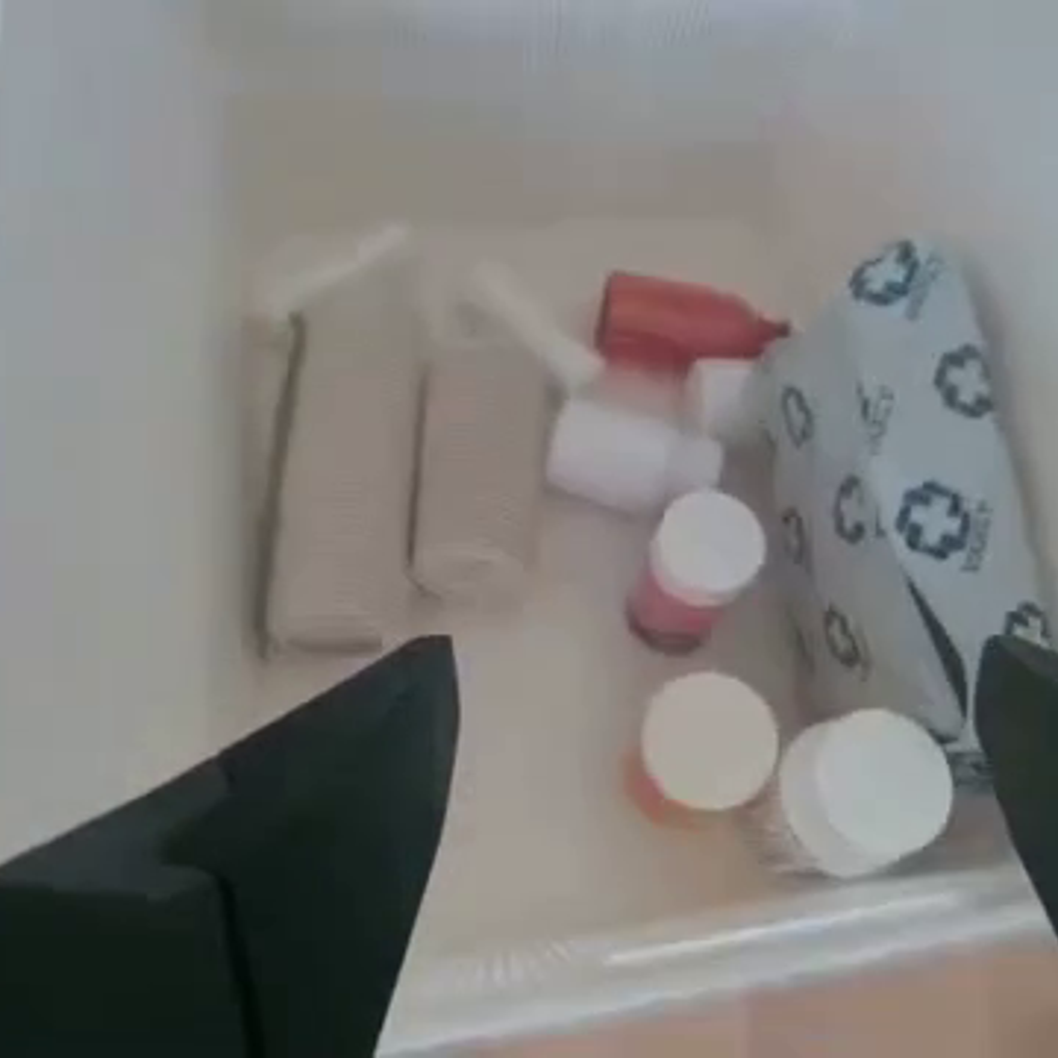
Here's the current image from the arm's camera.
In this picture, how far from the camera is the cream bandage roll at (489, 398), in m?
Around 0.396 m.

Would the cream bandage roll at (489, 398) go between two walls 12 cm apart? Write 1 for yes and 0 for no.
1

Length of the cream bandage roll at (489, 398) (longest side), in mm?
It's about 109 mm long.

